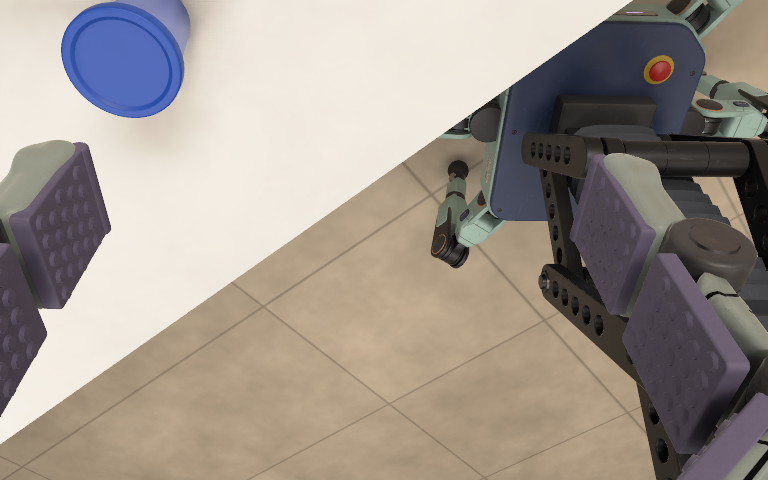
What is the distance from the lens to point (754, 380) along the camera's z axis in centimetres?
9.0

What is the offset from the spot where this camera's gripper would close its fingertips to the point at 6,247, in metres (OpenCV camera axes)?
(-0.053, 0.013, -0.038)

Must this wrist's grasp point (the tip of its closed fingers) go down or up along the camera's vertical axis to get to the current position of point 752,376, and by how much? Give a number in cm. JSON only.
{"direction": "down", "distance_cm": 3.2}

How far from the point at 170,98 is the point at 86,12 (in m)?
0.06

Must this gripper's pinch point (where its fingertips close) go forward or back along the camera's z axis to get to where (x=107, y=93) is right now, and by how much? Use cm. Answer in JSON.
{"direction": "forward", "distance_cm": 21.8}

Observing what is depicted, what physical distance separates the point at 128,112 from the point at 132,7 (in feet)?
0.20

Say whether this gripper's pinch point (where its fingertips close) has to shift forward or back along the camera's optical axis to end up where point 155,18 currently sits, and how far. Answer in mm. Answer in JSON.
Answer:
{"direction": "forward", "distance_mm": 199}

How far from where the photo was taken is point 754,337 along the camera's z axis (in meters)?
0.09

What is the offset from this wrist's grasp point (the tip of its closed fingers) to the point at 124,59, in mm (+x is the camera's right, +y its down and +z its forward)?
(-136, -89, 206)

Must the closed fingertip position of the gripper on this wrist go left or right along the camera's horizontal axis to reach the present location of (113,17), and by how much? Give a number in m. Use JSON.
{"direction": "left", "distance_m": 0.135}

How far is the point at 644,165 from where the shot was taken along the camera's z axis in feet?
0.42

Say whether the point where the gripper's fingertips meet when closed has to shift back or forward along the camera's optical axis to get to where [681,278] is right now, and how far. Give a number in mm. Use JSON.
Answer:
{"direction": "back", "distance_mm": 37}

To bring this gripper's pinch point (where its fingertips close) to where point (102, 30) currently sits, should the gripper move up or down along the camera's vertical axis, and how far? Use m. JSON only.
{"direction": "up", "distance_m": 0.102}

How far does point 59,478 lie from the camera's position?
2.08 m

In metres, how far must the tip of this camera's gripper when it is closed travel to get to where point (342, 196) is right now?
0.36

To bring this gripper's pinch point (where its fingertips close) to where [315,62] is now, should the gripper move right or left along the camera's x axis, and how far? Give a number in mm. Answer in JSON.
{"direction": "left", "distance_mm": 39}

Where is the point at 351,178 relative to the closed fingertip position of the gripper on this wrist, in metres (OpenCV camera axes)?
(-0.017, -0.037, 0.351)

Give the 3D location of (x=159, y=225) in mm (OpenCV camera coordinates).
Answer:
(-184, -12, 509)

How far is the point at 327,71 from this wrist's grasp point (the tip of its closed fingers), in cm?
31.8

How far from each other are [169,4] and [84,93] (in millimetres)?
77
